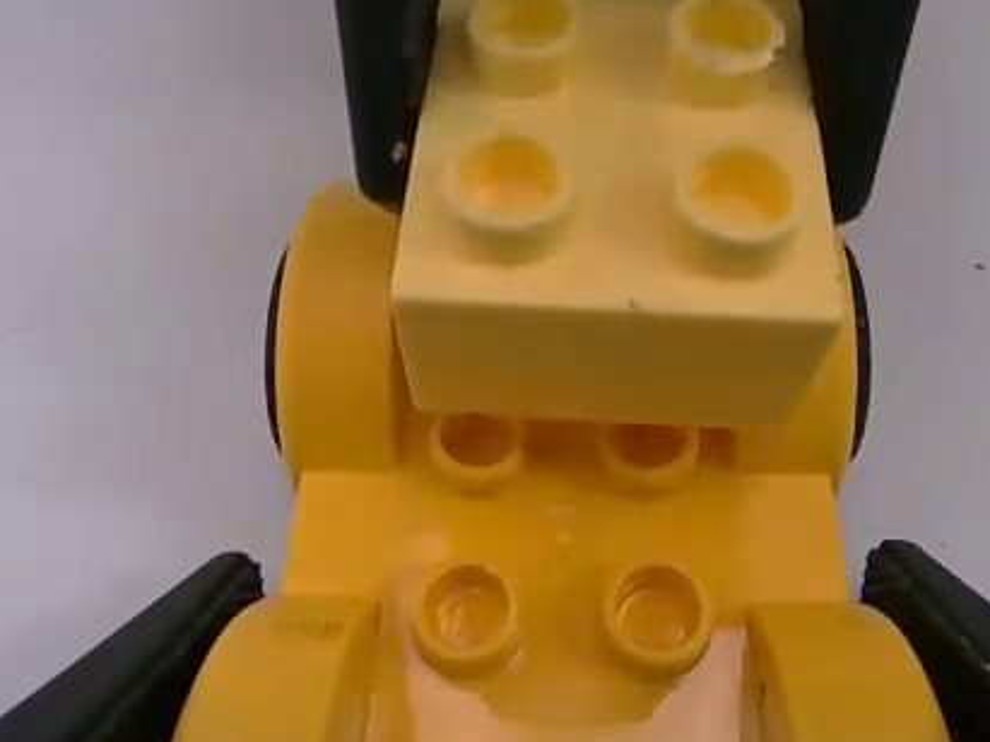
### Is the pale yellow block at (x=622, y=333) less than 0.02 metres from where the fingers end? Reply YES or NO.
NO

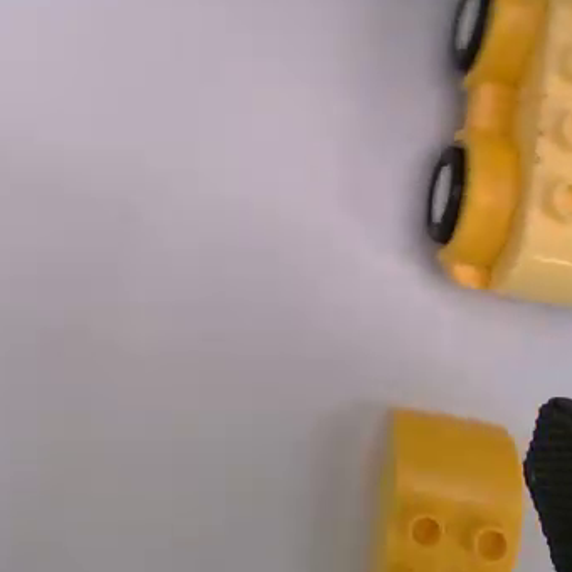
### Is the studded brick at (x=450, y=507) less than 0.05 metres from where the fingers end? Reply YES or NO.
NO

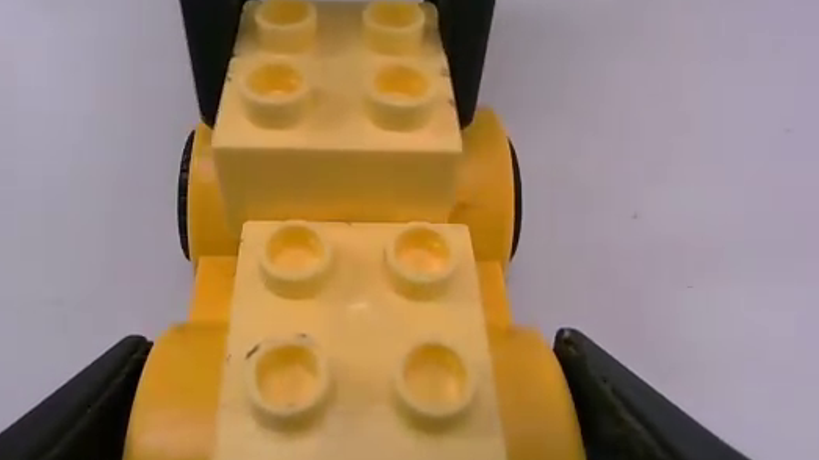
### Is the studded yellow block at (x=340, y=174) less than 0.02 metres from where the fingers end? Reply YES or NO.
NO

